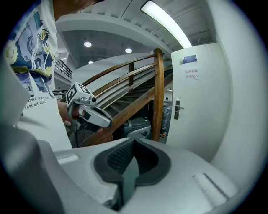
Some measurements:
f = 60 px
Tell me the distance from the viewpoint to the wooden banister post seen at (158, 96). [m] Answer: Somewhere near 1.272 metres.
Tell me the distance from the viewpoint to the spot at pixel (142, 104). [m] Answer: Somewhere near 1.223 metres.
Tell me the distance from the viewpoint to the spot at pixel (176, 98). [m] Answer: Somewhere near 0.913 metres.
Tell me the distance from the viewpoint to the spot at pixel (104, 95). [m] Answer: Somewhere near 2.038 metres.
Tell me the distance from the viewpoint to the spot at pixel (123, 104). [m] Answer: Somewhere near 1.561 metres.
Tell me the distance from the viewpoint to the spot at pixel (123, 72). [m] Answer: Somewhere near 2.324 metres.
